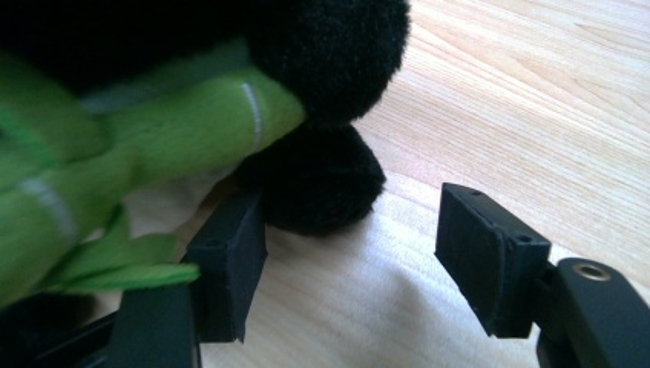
### How far away from the viewer does the black paw located at (315,180) sit in mm? Reply in plain English.
It's 118 mm away.

